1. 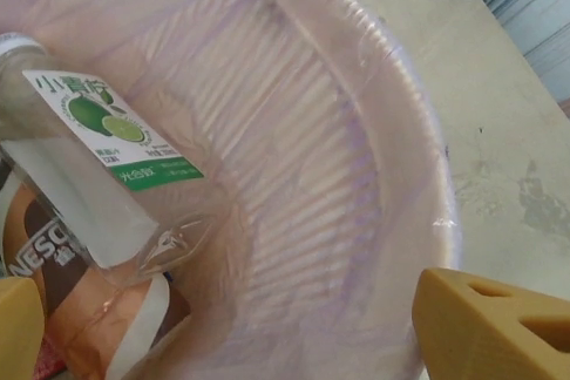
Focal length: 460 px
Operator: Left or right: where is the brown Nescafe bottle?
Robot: left
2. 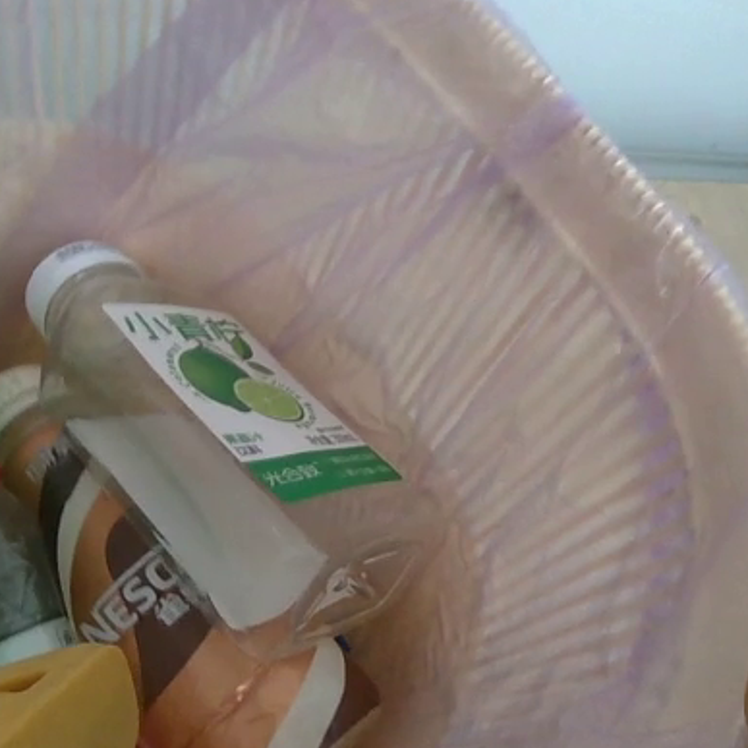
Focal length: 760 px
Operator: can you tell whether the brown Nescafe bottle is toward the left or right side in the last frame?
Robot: left
